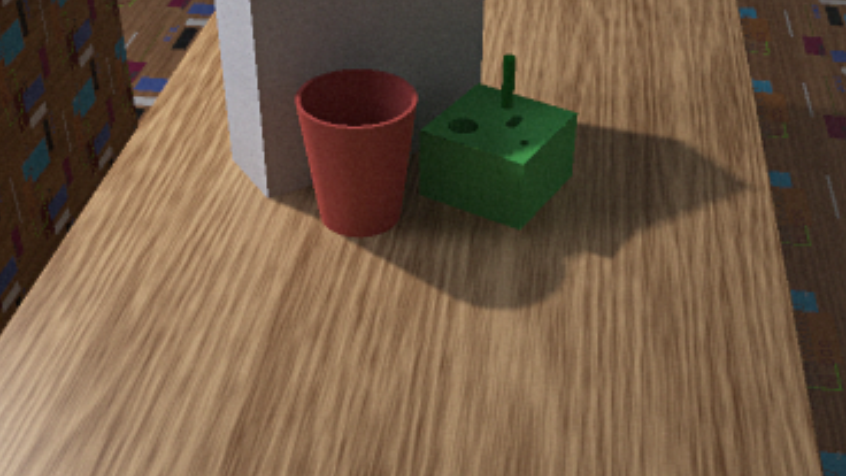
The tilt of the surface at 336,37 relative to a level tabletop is 90 deg.
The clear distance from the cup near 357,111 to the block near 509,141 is 14 mm.
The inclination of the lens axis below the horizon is 36 deg.
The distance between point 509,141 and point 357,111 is 113 mm.
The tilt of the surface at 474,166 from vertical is 0 deg.
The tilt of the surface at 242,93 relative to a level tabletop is 90 deg.
